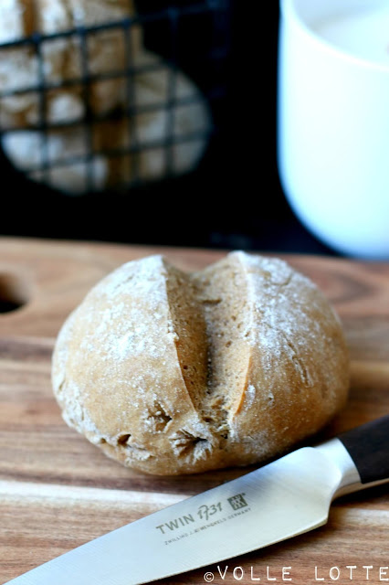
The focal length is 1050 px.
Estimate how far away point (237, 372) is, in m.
0.352
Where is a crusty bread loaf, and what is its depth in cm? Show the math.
Pixel: (201, 365)
Opposite edges: (53, 376), (346, 351)
Apparent size = sqrt((346 - 53)**2 + (376 - 351)**2) = 294 px
Physical size ~ 10.0 cm
Distance = focal length * physical size / apparent size = 1050 * 10.0 / 294 = 35.7 cm
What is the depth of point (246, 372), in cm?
34.8
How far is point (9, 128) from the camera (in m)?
0.458
